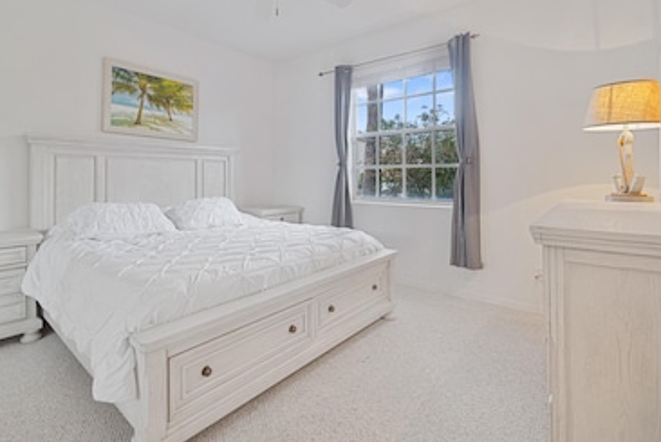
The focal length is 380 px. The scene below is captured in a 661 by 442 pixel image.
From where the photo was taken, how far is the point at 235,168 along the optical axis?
440 cm

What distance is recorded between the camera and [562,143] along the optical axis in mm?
3041

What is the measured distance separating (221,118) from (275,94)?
2.98 feet

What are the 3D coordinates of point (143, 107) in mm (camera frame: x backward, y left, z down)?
(-3416, 1838, -1129)

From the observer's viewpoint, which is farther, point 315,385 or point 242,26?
point 242,26

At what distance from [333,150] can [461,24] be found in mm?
1807

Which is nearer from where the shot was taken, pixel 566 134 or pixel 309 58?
pixel 566 134

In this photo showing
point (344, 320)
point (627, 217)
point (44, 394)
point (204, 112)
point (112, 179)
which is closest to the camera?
point (627, 217)

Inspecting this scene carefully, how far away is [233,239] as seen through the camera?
278 centimetres

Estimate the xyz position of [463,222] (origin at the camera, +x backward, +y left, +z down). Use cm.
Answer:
(-342, -112, -3)

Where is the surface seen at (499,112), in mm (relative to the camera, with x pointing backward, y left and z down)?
(-3288, -1421, -968)

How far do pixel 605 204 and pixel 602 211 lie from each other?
0.48 meters

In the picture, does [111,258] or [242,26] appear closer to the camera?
[111,258]

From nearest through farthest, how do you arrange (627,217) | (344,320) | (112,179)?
1. (627,217)
2. (344,320)
3. (112,179)

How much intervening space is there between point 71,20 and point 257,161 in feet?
7.92

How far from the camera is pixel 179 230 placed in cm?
323

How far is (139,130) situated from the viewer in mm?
3416

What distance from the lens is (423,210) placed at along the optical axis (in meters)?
3.84

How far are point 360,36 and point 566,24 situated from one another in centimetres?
190

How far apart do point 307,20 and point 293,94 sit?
1.16 metres

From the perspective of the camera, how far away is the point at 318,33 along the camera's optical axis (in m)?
3.85

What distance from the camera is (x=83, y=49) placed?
2938 mm

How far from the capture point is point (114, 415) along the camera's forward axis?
1833mm
